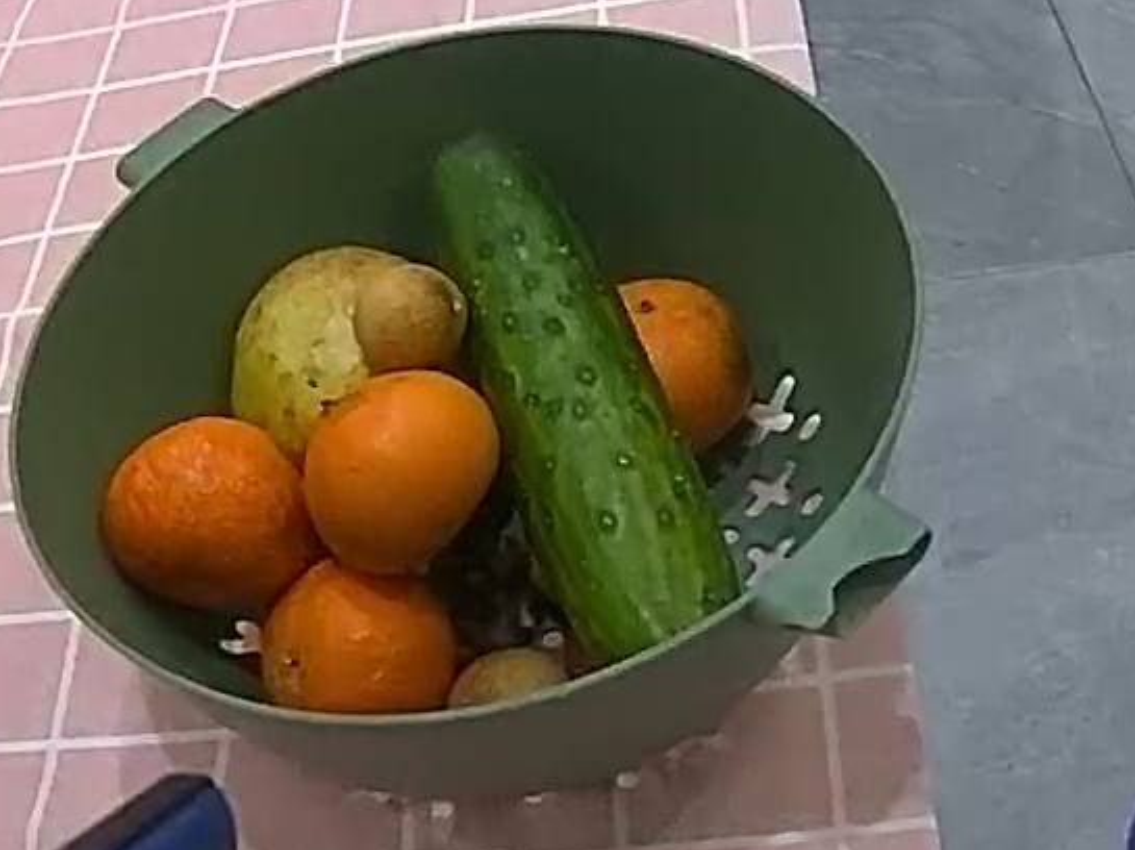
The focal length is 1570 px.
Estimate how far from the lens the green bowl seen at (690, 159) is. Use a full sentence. The green bowl seen at (690, 159) sits 382 mm from the camera.
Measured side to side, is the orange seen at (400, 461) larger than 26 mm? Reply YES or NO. YES
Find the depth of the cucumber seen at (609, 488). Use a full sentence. The estimated depth of the cucumber seen at (609, 488) from the camera is 309 mm.
